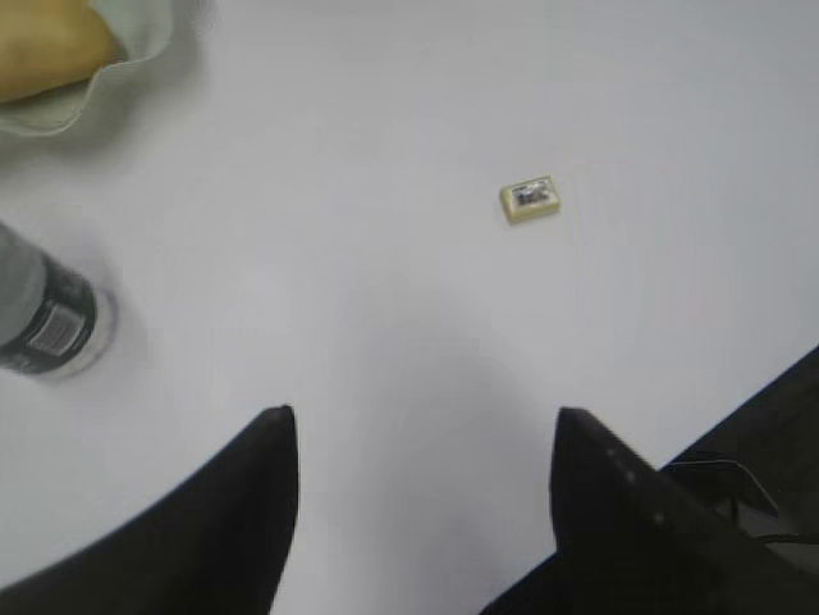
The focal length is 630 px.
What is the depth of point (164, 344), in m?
0.361
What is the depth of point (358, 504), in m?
0.337
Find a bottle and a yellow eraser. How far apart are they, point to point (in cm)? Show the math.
Bottle: at (55, 317), depth ≈ 29.8 cm
Yellow eraser: at (530, 199), depth ≈ 37.9 cm
Gap in the image plane ≈ 24.8 cm
Depth gap = 37.9 - 29.8 = 8.1 cm
Total distance = √(gap in the image plane² + depth gap²) = √(24.8² + 8.1²) = 26.1 cm
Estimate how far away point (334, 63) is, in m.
0.420
